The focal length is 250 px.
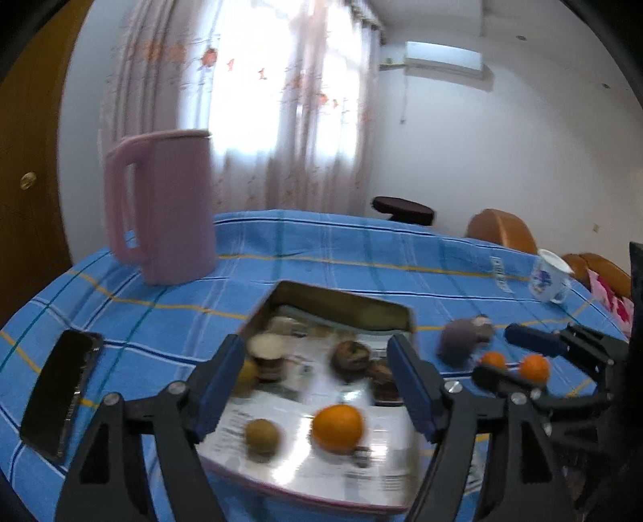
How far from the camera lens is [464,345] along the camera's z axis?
20.9 centimetres

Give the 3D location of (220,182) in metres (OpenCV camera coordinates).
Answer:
(-0.443, -0.433, 1.043)

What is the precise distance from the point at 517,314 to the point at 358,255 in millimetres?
318

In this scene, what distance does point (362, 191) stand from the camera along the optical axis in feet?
7.898

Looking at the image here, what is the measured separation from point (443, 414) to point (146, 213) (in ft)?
1.150

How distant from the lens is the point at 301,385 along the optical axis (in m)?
0.197

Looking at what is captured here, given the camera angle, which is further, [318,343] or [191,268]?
[191,268]

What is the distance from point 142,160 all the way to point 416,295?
42.2cm

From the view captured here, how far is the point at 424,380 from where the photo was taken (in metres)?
0.078

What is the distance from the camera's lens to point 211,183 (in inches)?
12.63

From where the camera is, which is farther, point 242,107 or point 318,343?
point 242,107

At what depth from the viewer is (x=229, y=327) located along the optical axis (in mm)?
247

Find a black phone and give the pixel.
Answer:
(60, 393)

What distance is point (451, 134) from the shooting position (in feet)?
6.264

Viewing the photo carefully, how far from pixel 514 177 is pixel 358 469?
9.142ft

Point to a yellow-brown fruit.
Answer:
(246, 373)

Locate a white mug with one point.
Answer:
(548,279)

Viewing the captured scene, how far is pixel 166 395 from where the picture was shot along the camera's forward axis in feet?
0.212

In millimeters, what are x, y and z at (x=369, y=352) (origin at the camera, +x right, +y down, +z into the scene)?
(51, 71, 213)

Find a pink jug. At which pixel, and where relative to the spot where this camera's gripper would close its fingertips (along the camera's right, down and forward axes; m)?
(164, 204), offset (-0.192, -0.124, 0.135)

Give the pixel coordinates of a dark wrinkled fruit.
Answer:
[351, 355]

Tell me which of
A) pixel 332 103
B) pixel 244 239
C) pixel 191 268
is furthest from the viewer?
pixel 332 103

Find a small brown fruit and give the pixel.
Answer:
(262, 435)
